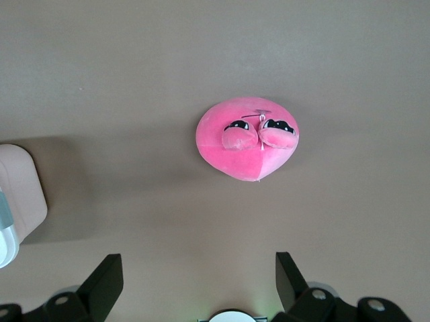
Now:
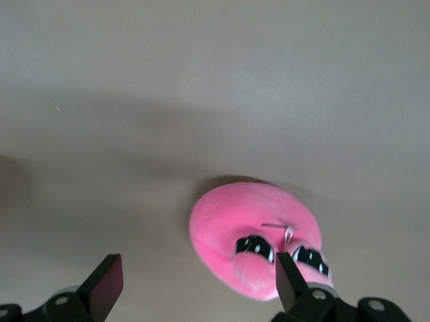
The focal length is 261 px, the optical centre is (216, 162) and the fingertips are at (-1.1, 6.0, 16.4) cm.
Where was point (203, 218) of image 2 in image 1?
[202, 129]
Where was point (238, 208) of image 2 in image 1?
[223, 112]
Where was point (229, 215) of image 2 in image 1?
[218, 118]
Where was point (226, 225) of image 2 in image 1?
[217, 125]
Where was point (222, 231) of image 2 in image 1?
[215, 131]
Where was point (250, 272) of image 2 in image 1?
[232, 137]
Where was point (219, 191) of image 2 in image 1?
[209, 109]
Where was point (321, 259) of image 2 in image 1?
[287, 125]
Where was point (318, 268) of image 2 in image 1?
[283, 129]
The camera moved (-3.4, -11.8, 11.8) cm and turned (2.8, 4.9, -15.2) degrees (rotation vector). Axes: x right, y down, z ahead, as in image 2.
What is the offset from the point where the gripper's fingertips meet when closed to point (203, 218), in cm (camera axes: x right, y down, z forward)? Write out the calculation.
Match in image 1: (202, 129)
Lens distortion: small
Without the rotation = (202, 129) rotated by (-2.8, -4.9, 15.2) degrees = (187, 136)
Shift in y = 136 - 218 = -82 px
Pixels from centre = 136 - 162 = -26 px
Depth = (focal length · move down - pixels from centre · move ahead) / shift = (261 · (-11.8) - (-26) · 11.8) / (-82) = (-3079.8 - (-306.8)) / (-82) = -2773 / (-82) = 33.8 cm
Right of the camera = (x - centre x) · depth / focal length = (203 - 216) · 33.8 / 261 = -1.7 cm
Down from the camera = (y - centre y) · depth / focal length = (218 - 162) · 33.8 / 261 = 7.3 cm
From the fingertips = (right, down, depth) - fingertips = (-1.7, 7.3, 33.8) - (-1.1, 6.0, 16.4) = (-0.6, 1.3, 17.4) cm
Between the fingers? no
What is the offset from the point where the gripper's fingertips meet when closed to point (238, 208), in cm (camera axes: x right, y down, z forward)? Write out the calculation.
Match in image 1: (223, 112)
Lens distortion: small
Without the rotation = (223, 112) rotated by (-2.8, -4.9, 15.2) degrees = (212, 126)
Shift in y = 126 - 208 = -82 px
Pixels from centre = 126 - 162 = -36 px
Depth = (focal length · move down - pixels from centre · move ahead) / shift = (261 · (-11.8) - (-36) · 11.8) / (-82) = (-3079.8 - (-424.8)) / (-82) = -2655 / (-82) = 32.4 cm
Right of the camera = (x - centre x) · depth / focal length = (238 - 216) · 32.4 / 261 = 2.7 cm
Down from the camera = (y - centre y) · depth / focal length = (208 - 162) · 32.4 / 261 = 5.7 cm
From the fingertips = (right, down, depth) - fingertips = (2.7, 5.7, 32.4) - (-1.1, 6.0, 16.4) = (3.8, -0.3, 16.0) cm
Between the fingers? no
